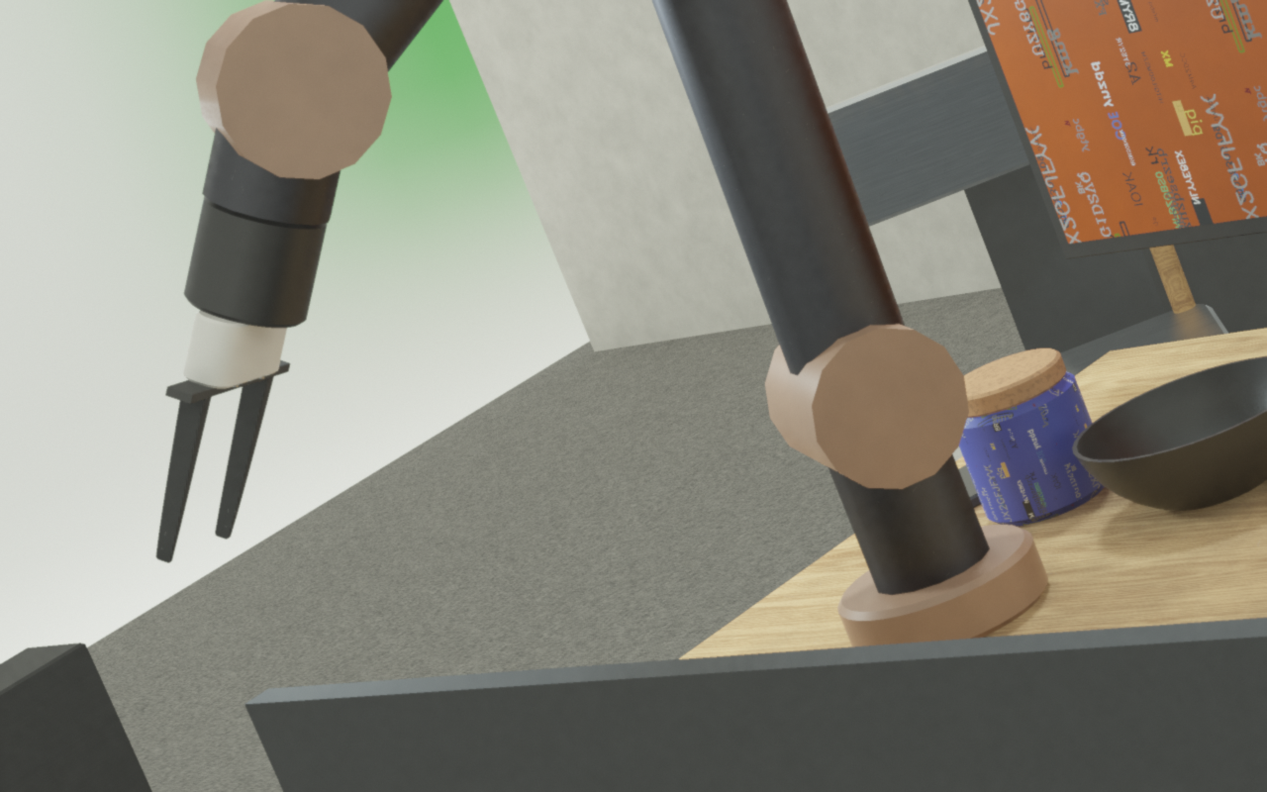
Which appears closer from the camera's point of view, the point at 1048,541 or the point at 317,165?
the point at 317,165

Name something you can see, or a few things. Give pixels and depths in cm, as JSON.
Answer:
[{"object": "jar", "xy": [1025, 439], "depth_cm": 228.1}]

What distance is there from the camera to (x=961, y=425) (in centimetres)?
211.0

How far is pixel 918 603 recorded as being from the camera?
2.118m

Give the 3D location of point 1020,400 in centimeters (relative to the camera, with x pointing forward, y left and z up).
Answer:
(227.9, -25.0, -0.3)

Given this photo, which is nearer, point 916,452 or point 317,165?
point 317,165

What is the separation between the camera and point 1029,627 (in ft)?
6.911

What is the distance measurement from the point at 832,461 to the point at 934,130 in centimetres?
220.8

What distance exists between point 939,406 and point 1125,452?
211mm

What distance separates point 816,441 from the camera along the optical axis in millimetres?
2093

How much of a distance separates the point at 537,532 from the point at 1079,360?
7.792 ft

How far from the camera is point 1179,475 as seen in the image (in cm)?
215.2

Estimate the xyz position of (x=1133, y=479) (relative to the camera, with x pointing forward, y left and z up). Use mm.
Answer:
(2167, -308, -51)

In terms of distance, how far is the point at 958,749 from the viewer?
1.700 metres

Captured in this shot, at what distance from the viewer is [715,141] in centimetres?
209.6

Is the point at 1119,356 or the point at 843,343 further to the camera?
the point at 1119,356

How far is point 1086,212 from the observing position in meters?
2.501

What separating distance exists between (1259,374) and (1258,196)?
0.166 metres
